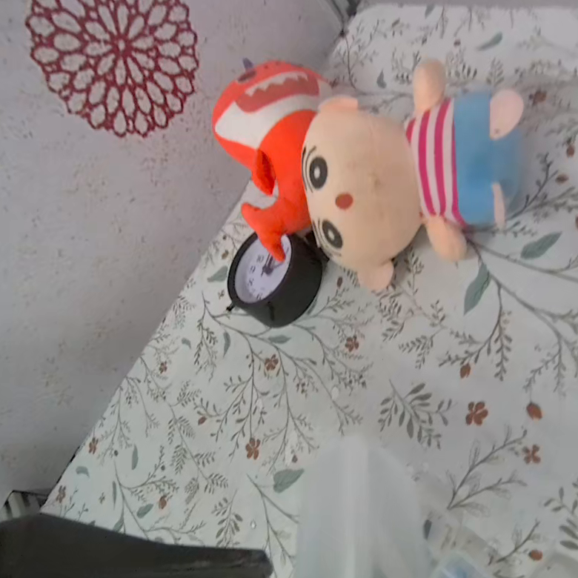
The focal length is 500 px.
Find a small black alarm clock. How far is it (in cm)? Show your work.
Location: (272, 287)
Edge pixels: (254, 317), (295, 236)
Size in pixels = sqrt((295 - 254)^2 + (317 - 236)^2) = 91 px
True size: about 7.9 cm
Depth = focal length * true size / size in pixels = 500 * 7.9 / 91 = 43.4 cm
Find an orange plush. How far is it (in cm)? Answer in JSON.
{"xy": [267, 105], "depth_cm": 46.9}
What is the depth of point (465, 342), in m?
0.374
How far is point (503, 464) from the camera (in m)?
0.328
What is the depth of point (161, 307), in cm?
67.4
